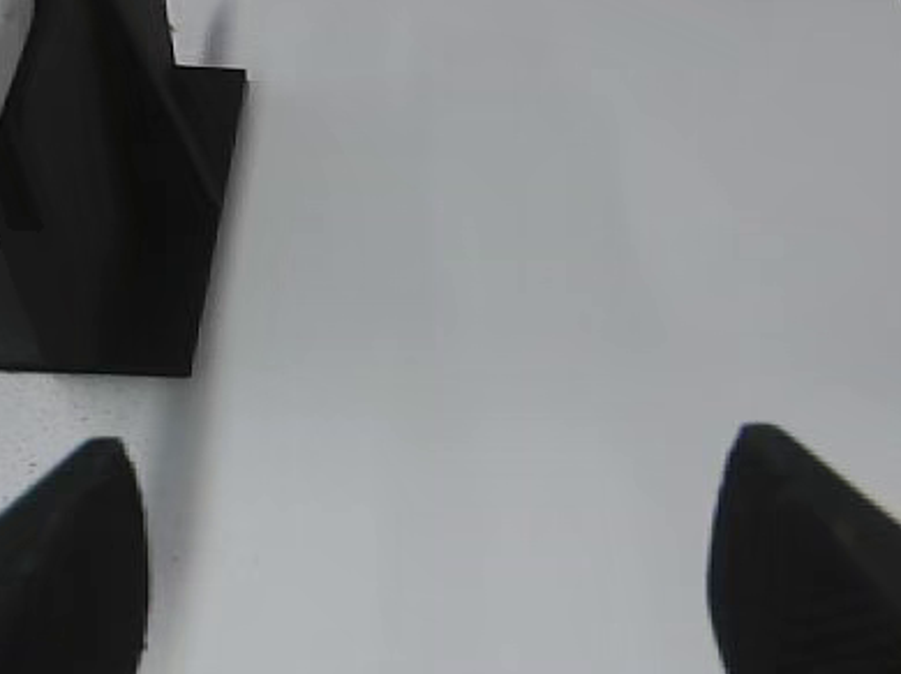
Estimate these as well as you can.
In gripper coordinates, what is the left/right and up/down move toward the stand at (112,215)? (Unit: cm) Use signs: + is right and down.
(-10.7, 6.6)

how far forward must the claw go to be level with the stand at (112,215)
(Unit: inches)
10.6

